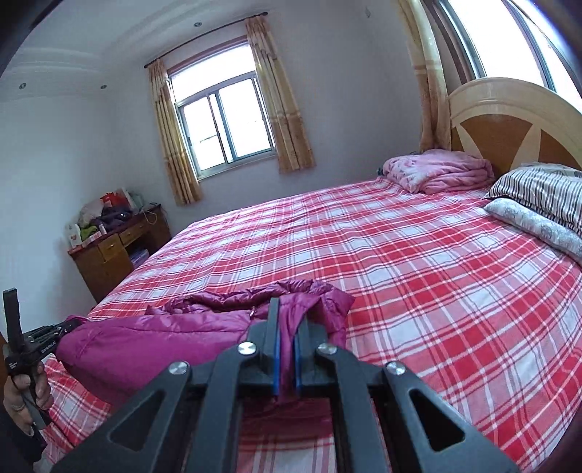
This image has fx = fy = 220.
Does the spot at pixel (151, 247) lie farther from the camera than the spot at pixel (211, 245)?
yep
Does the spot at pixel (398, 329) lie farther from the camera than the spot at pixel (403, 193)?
nope
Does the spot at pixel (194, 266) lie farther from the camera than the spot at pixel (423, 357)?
yep
